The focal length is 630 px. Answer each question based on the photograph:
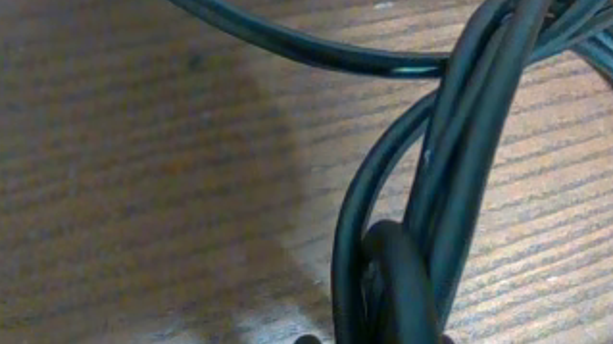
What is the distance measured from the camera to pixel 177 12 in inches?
4.88

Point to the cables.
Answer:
(481,118)

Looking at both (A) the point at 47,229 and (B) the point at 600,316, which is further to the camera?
(B) the point at 600,316

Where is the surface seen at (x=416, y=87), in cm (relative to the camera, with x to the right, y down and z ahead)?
(2.5, -1.9, 13.6)

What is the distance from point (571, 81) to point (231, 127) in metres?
0.08

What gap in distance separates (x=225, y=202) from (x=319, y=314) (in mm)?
31

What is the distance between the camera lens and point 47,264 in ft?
0.39

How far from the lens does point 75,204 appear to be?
12.1 cm

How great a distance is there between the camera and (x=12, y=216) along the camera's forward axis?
11.8cm

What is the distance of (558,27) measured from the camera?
0.408ft

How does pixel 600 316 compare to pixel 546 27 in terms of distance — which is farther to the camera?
pixel 600 316

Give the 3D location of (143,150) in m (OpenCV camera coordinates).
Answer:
(-0.031, -0.004, 0.123)

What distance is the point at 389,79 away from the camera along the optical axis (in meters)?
0.14

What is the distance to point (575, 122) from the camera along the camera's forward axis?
0.15m

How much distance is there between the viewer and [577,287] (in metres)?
0.15

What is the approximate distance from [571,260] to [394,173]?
5.3 cm

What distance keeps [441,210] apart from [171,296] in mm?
61
